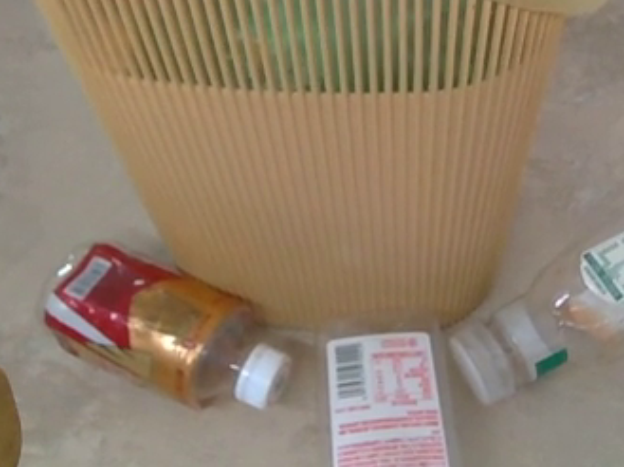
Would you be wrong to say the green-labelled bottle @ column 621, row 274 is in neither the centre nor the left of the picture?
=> no
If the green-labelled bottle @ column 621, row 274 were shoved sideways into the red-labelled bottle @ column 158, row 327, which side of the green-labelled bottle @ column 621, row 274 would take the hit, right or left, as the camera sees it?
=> left
